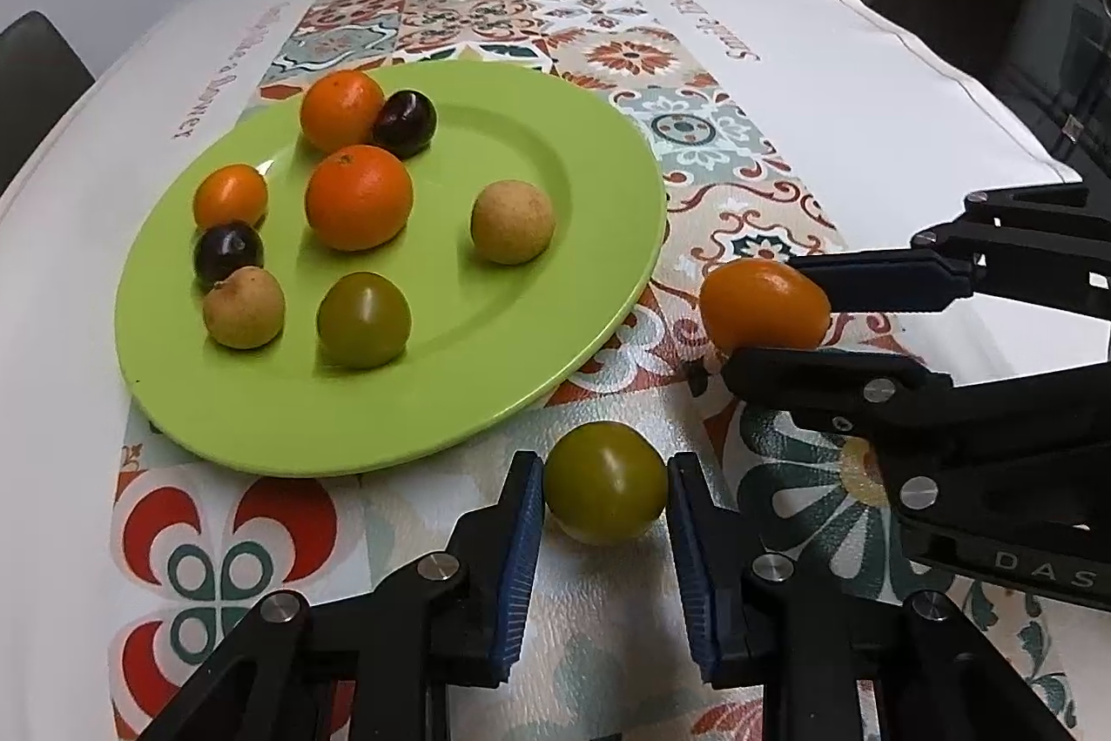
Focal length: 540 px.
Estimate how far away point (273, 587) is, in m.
0.111
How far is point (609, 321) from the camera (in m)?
0.146
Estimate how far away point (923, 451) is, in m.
0.089
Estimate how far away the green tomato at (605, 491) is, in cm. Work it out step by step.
Physical span ≈ 2.7 cm
Opposite edges: (605, 421), (605, 543)
Span in the image = 543 - 421 = 122 px
Distance from the camera = focal length * physical span / span in the image = 540 * 2.7 / 122 = 12.0 cm
